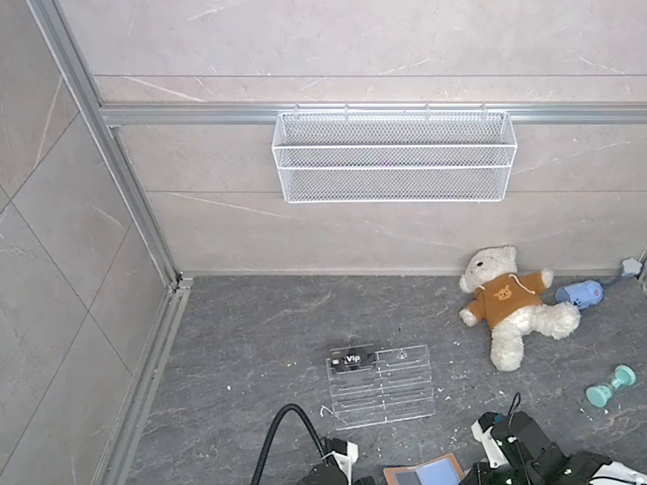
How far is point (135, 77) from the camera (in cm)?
89.7
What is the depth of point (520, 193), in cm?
107.9
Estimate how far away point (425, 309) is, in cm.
116.3
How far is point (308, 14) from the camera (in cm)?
81.2
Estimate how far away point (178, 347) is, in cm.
109.6
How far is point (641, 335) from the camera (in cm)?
111.7
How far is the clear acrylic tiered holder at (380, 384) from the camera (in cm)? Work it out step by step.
Actual size ≈ 15.1 cm
Endpoints: (377, 346), (383, 422)
Apparent size = √((383 - 377)² + (422 - 346)²) = 76 px
Focal length ≈ 500 px
Distance from the camera = focal length × actual size / apparent size = 500 × 15.1 / 76 = 99.3 cm
